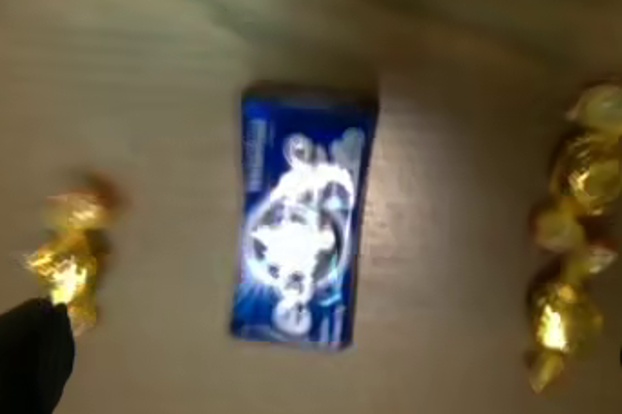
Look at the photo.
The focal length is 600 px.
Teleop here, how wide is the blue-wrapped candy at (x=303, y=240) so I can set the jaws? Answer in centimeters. The blue-wrapped candy at (x=303, y=240): about 3.6 centimeters.
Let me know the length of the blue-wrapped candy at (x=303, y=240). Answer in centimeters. around 8.0 centimeters
